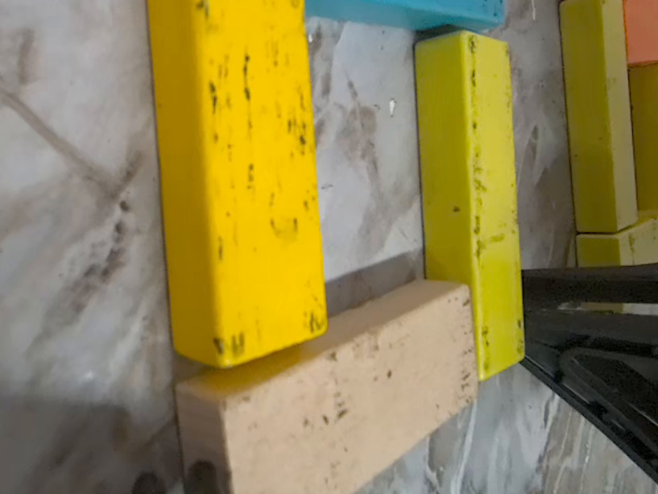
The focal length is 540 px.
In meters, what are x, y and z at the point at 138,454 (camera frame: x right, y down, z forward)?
(-0.034, 0.035, 0.096)

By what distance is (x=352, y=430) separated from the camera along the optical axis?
0.123m

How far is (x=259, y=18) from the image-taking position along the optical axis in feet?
0.320

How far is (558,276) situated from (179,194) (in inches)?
5.77

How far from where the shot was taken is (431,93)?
0.552 ft

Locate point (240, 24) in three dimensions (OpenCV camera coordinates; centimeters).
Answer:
(-1.5, -3.7, 9.4)

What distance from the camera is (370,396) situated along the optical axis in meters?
0.128

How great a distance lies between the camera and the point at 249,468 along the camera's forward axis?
9.9cm

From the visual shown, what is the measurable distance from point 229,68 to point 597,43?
20.5cm

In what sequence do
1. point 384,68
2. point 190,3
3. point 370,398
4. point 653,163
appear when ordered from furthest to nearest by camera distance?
point 653,163 → point 384,68 → point 370,398 → point 190,3

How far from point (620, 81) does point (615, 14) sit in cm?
2.6

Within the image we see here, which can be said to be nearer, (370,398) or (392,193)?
(370,398)

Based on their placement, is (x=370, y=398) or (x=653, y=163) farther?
(x=653, y=163)

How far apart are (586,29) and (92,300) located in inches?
9.26

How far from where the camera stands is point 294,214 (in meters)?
0.106

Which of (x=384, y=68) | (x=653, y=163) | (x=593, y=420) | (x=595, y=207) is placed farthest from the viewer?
(x=653, y=163)

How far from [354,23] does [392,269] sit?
2.46 inches

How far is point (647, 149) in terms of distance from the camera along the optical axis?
334mm

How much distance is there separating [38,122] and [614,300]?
18.5cm

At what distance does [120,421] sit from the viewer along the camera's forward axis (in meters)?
0.093

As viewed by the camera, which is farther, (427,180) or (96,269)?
(427,180)

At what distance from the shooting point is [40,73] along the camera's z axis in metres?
0.077

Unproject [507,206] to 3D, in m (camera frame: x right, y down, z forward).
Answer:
(0.048, -0.012, 0.183)
